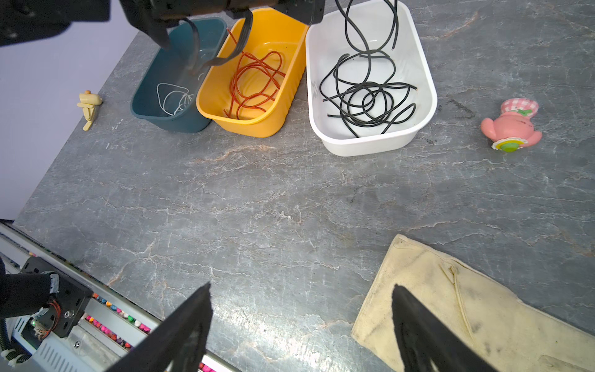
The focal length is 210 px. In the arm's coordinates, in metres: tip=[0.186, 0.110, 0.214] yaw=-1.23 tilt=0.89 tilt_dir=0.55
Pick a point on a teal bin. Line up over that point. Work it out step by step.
Teal bin: pixel (180, 122)
Going straight down, the gripper lands at: (337, 280)
Gap right in the image ≈ -0.268 m
Gap up in the image ≈ 0.253 m
Image right, in the arm's axes = (cos(yaw), sin(yaw)) = (cos(-1.23), sin(-1.23)) = (0.334, -0.942)
Image up, in the arm's axes = (-sin(yaw), cos(yaw)) = (0.942, 0.334)
Move = gap right × image right + gap up × image up = -0.268 × (0.334, -0.942) + 0.253 × (0.942, 0.334) = (0.149, 0.337) m
Target = tip + move = (0.186, 0.110) + (0.149, 0.337) = (0.335, 0.447) m
Length of the move = √(0.149² + 0.337²) = 0.368 m
Lined up before the move (within 0.02 m)? 0.368 ≥ 0.02, so no
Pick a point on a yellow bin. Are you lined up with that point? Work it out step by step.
Yellow bin: pixel (257, 127)
Going straight down, the gripper lands at: (337, 280)
Gap right in the image ≈ -0.109 m
Gap up in the image ≈ 0.214 m
Image right, in the arm's axes = (cos(yaw), sin(yaw)) = (cos(-1.23), sin(-1.23)) = (0.334, -0.942)
Image up, in the arm's axes = (-sin(yaw), cos(yaw)) = (0.942, 0.334)
Move = gap right × image right + gap up × image up = -0.109 × (0.334, -0.942) + 0.214 × (0.942, 0.334) = (0.165, 0.174) m
Target = tip + move = (0.186, 0.110) + (0.165, 0.174) = (0.351, 0.284) m
Length of the move = √(0.165² + 0.174²) = 0.240 m
Lined up (within 0.02 m)? 0.240 ≥ 0.02, so no
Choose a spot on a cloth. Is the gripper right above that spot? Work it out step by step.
Cloth: pixel (482, 306)
Going straight down, the gripper lands at: (337, 280)
Gap right in the image ≈ 0.154 m
Gap up in the image ≈ -0.024 m
Image right, in the arm's axes = (cos(yaw), sin(yaw)) = (cos(-1.23), sin(-1.23)) = (0.334, -0.942)
Image up, in the arm's axes = (-sin(yaw), cos(yaw)) = (0.942, 0.334)
Move = gap right × image right + gap up × image up = 0.154 × (0.334, -0.942) + (-0.024) × (0.942, 0.334) = (0.029, -0.153) m
Target = tip + move = (0.186, 0.110) + (0.029, -0.153) = (0.215, -0.043) m
Length of the move = √(0.029² + (-0.153)²) = 0.156 m
Lined up (within 0.02 m)? 0.156 ≥ 0.02, so no
